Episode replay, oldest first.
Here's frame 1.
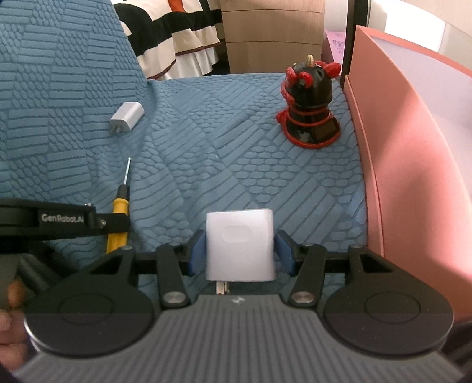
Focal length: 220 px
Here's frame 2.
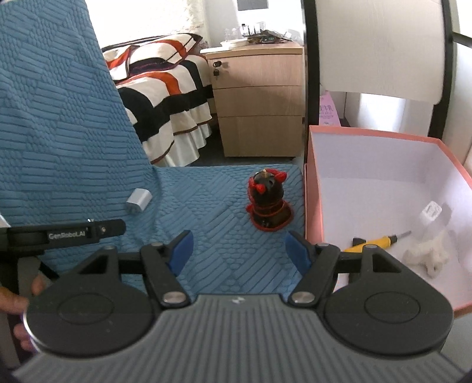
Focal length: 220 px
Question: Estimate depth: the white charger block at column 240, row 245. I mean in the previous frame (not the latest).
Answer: 0.131 metres

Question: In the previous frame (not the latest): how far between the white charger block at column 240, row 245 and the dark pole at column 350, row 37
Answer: 0.339 metres

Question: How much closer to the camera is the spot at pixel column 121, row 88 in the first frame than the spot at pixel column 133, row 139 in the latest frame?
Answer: 0.140 metres

